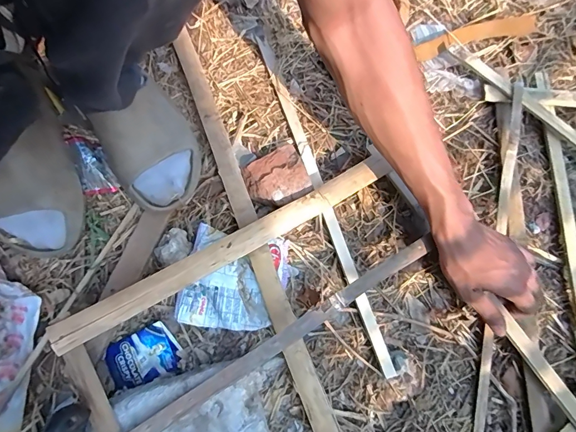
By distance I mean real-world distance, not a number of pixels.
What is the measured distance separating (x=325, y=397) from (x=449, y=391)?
0.498 feet

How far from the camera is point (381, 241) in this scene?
49.3 centimetres

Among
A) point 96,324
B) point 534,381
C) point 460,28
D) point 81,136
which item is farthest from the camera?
point 460,28

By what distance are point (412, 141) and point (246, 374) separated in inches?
11.46

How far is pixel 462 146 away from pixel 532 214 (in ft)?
0.42

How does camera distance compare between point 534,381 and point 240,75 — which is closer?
point 534,381

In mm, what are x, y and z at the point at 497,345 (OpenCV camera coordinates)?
(258, 160, 464)

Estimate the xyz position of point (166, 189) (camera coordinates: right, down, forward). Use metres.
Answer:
(-0.157, -0.034, 0.483)

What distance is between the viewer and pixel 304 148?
0.50 meters

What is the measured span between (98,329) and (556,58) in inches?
27.87

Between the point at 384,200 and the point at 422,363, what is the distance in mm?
209

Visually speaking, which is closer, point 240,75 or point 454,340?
point 454,340

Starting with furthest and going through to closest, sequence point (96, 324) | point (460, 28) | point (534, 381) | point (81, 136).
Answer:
point (460, 28)
point (81, 136)
point (534, 381)
point (96, 324)

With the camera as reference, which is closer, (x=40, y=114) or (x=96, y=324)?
(x=96, y=324)

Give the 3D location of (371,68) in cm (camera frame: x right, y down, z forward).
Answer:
(7.5, -13.3, 34.0)

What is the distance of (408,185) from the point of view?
15.82 inches

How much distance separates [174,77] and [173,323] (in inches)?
13.49

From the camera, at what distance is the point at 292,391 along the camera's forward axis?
0.46 metres

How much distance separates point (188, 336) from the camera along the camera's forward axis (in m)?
0.47

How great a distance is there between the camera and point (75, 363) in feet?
1.24

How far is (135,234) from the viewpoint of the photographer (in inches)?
19.03

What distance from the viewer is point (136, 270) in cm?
45.8

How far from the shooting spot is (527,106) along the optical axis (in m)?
0.50
